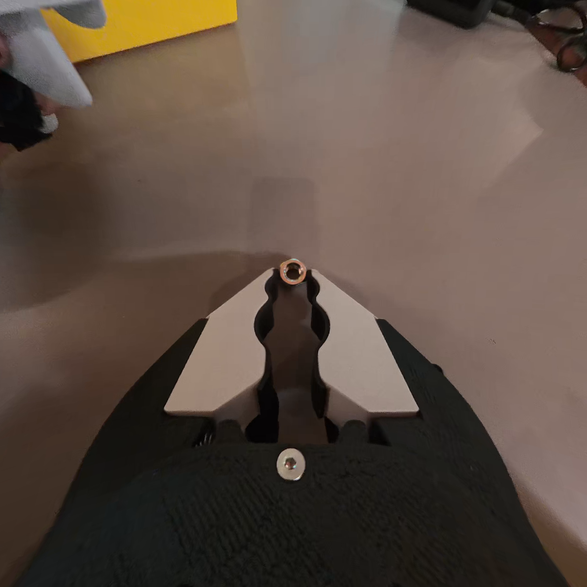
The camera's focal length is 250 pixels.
Quick one: depth of the point at <384, 56>?

21.2 cm.

what depth is the point at <564, 353> at

14.5 cm.

I'm wondering how far the point at <384, 56> is from the point at <564, 353>.

26.1 cm.

